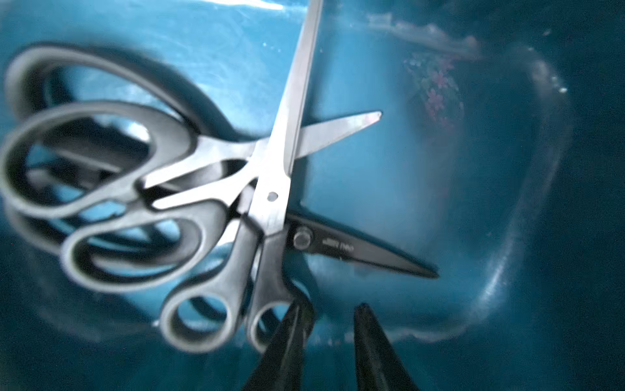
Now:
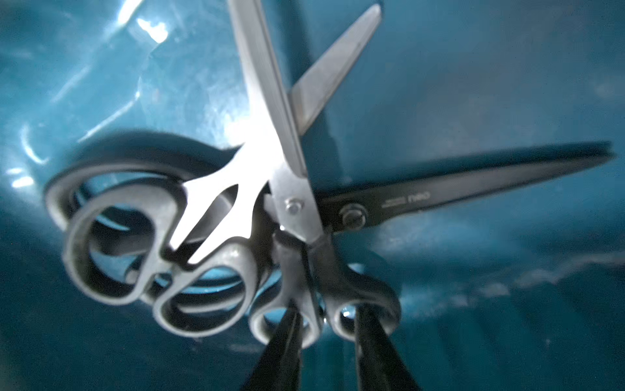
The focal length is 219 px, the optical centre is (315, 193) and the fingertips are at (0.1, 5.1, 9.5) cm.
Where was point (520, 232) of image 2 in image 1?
[384, 300]
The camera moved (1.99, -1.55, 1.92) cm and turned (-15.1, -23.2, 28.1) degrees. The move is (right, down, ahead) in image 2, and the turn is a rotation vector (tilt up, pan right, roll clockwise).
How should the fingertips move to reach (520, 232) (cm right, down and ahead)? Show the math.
In image 1: (384, 300)
Lens distortion: small, but non-square pixels can throw off triangulation
Depth by eye: about 8.2 cm
Right of the camera = (x - centre x) * depth / focal length = (520 - 315) * 8.2 / 219 = 7.7 cm
Down from the camera = (y - centre y) * depth / focal length = (232 - 193) * 8.2 / 219 = 1.5 cm
Offset = (right, down, depth) - fingertips = (7.7, 1.5, 8.2) - (0.1, 5.1, 9.5) = (7.6, -3.6, -1.3) cm
Between the fingers? no
